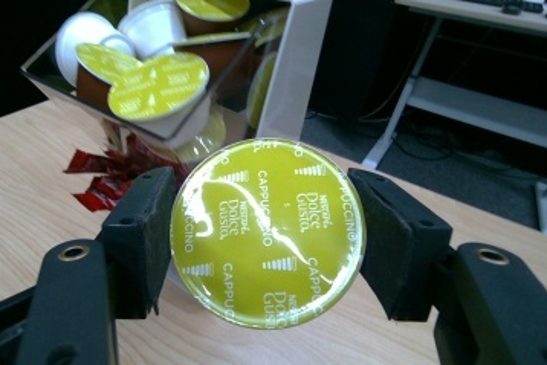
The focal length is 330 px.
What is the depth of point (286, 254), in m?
0.07
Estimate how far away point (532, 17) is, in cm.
104.6
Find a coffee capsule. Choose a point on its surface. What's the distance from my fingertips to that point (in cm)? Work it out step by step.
Where the fingertips would meet: pixel (257, 200), depth: about 11.2 cm
Coffee capsule: pixel (268, 231), depth: about 7.6 cm
Ahead = object depth - fingertip depth = 7.6 - 11.2 = -3.6 cm
Right of the fingertips: about 0.0 cm
Down from the fingertips: about 0.5 cm
Distance = sqrt(ahead^2 + right^2 + down^2) = sqrt((-3.6)^2 + 0.0^2 + 0.5^2) = 3.6 cm
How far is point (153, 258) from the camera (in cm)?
7.6
